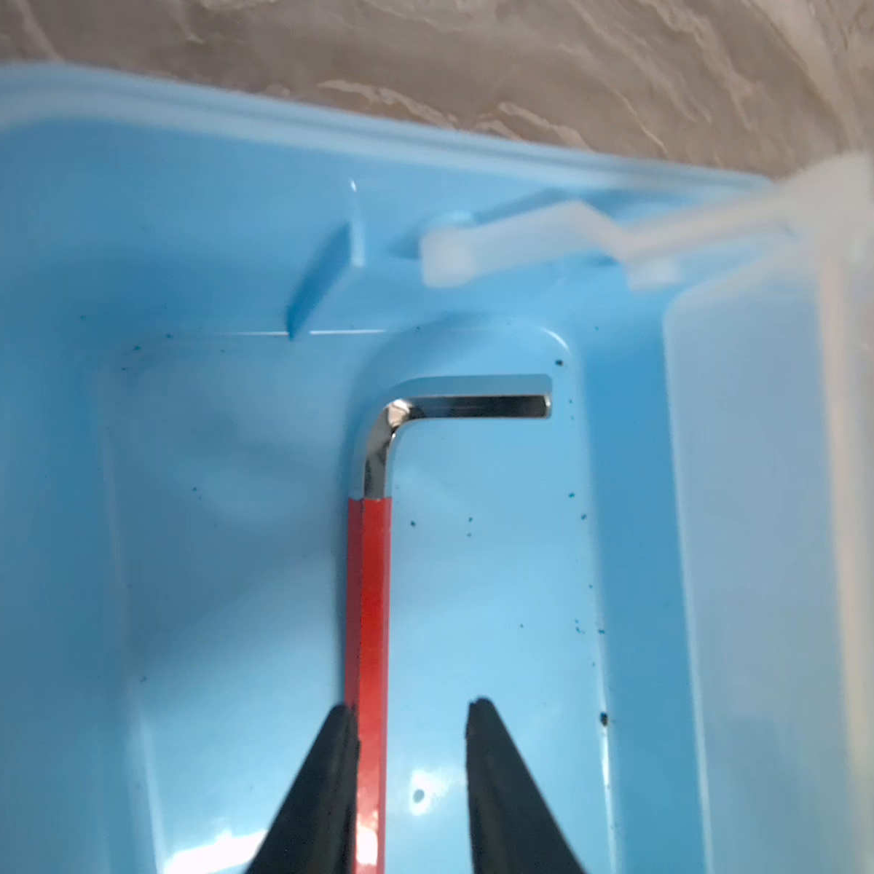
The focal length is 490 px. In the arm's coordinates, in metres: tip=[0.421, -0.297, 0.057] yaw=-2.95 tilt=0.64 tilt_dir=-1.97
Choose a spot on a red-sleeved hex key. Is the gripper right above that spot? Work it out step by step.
Red-sleeved hex key: pixel (368, 591)
Where the gripper would land: (353, 670)
Error right in the picture ≈ 0.004 m
Error up in the picture ≈ 0.019 m
Picture right, in the arm's axes = (cos(yaw), sin(yaw)) = (cos(-2.95), sin(-2.95)) = (-0.982, -0.190)
Picture up, in the arm's axes = (-sin(yaw), cos(yaw)) = (0.190, -0.982)
Move = error right × picture right + error up × picture up = 0.004 × (-0.982, -0.190) + 0.019 × (0.190, -0.982) = (0.000, -0.019) m
Goal = tip + move = (0.421, -0.297) + (0.000, -0.019) = (0.421, -0.316) m
Distance to move = √(0.000² + (-0.019)²) = 0.019 m
Lined up (within 0.02 m)? 0.019 < 0.02, so yes
